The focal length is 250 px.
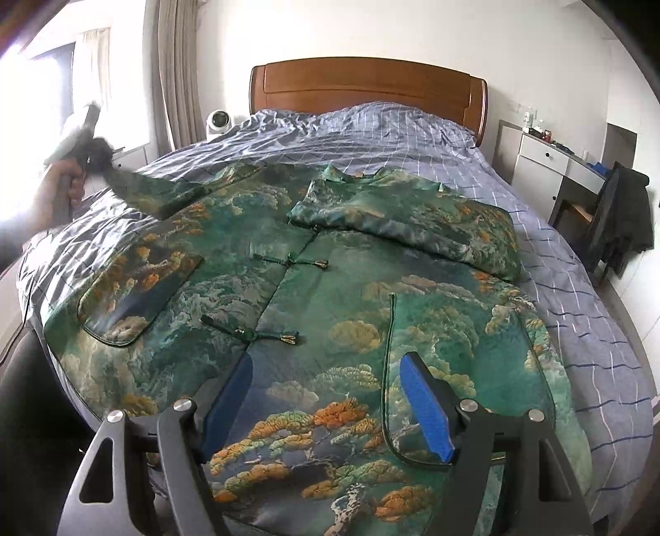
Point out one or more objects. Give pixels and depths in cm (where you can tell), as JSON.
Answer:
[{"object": "green brocade jacket", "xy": [330, 313], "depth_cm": 20.9}, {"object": "bed", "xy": [578, 288]}]

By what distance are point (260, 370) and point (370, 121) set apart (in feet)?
5.035

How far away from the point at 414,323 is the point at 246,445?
15.4 centimetres

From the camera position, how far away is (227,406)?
3.02 inches

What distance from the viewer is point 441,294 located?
224 mm

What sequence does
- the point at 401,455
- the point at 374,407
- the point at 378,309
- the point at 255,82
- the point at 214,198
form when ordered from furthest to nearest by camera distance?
1. the point at 255,82
2. the point at 214,198
3. the point at 378,309
4. the point at 374,407
5. the point at 401,455

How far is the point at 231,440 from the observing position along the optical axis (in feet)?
0.437

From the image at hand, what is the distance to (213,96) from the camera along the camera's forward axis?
1797 mm

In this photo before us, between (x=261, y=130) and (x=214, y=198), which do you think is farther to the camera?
(x=261, y=130)

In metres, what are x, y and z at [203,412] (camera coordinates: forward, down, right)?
(0.066, 0.040, -0.038)

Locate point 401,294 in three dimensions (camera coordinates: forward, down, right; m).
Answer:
(0.220, 0.009, 0.069)

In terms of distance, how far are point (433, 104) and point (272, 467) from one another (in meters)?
2.046

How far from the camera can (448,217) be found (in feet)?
1.105

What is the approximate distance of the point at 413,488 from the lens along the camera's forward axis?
105mm

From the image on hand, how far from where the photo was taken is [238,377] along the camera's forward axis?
0.090 meters

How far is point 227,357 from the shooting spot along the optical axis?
181 millimetres

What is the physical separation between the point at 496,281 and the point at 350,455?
242 millimetres

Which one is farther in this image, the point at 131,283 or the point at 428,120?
the point at 428,120
